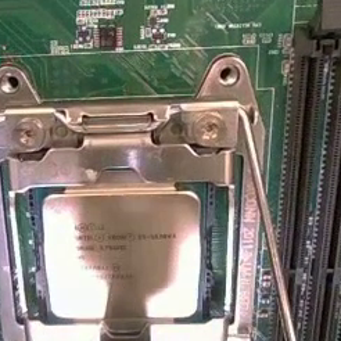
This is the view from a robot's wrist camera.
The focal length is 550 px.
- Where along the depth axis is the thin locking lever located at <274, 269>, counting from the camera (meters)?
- Estimated at 0.158 meters.
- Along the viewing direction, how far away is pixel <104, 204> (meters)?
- Looks like 0.143 meters.
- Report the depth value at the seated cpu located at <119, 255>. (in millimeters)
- The depth is 148 millimeters.
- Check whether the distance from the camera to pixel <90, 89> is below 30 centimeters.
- yes
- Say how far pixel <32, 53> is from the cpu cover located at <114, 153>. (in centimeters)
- I get 3.3 centimeters.
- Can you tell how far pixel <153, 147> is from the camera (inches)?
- Roughly 5.5 inches.
